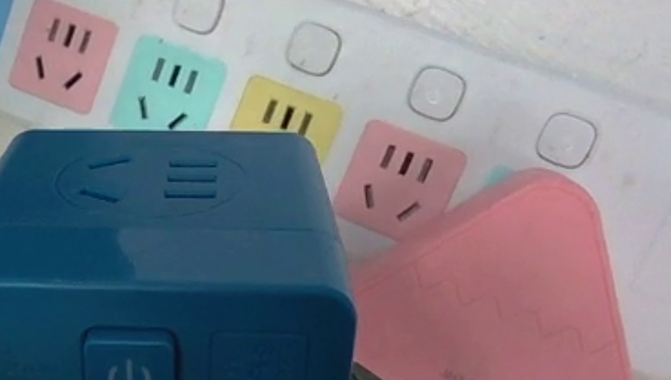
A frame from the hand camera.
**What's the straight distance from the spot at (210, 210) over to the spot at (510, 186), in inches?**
Roughly 5.7 inches.

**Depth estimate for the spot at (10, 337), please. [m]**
Roughly 0.095 meters.

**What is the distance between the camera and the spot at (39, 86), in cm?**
Roughly 27.6 centimeters.

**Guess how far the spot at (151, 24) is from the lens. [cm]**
Roughly 27.3 centimeters.

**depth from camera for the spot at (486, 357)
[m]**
Roughly 0.240 meters.

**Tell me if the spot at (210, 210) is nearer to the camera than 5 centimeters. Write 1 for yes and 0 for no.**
0

